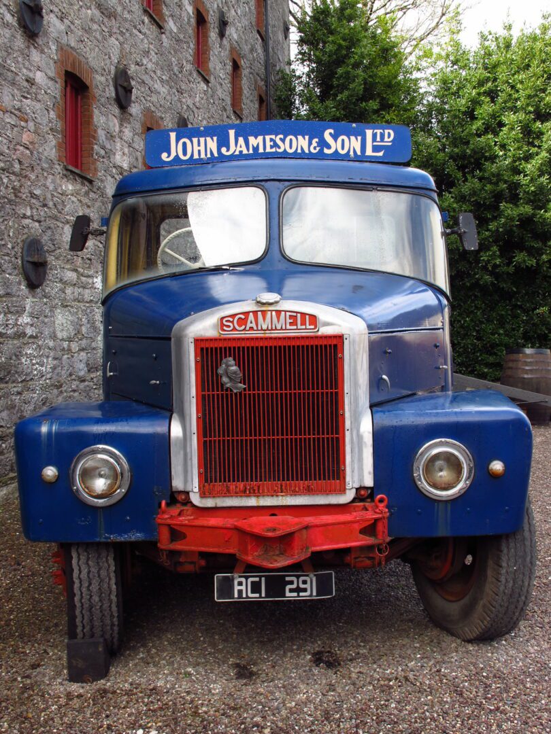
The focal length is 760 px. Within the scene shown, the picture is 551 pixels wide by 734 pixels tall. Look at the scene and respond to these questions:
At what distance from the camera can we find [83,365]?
9.01m

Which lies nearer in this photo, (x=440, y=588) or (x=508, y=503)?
(x=508, y=503)

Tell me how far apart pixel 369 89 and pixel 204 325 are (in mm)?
16617

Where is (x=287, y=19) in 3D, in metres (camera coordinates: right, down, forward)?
(0.36, -10.60, 23.02)

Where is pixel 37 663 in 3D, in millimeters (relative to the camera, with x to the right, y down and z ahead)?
(-1086, 1356, 3449)

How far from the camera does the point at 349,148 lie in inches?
179

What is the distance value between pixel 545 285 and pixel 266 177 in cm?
1224

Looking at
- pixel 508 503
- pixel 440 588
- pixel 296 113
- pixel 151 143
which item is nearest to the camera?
pixel 508 503

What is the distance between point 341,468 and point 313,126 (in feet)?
7.45

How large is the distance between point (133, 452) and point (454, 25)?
79.2 ft

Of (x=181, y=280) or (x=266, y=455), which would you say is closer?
(x=266, y=455)

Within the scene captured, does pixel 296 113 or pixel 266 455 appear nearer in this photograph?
pixel 266 455

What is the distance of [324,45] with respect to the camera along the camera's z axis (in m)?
19.0

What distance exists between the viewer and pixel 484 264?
15055mm

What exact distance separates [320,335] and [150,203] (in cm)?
174

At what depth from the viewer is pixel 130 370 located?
13.1ft

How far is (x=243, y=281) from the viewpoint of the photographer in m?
3.83

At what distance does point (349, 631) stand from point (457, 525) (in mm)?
962

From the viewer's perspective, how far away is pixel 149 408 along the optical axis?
3574 mm

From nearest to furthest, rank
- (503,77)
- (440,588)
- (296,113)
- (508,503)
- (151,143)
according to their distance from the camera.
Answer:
(508,503) < (440,588) < (151,143) < (503,77) < (296,113)

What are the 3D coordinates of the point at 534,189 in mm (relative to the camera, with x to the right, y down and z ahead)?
(4978, -3408, 14523)

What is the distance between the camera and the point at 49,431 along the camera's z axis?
10.5 feet

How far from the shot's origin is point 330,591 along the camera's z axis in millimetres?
3238
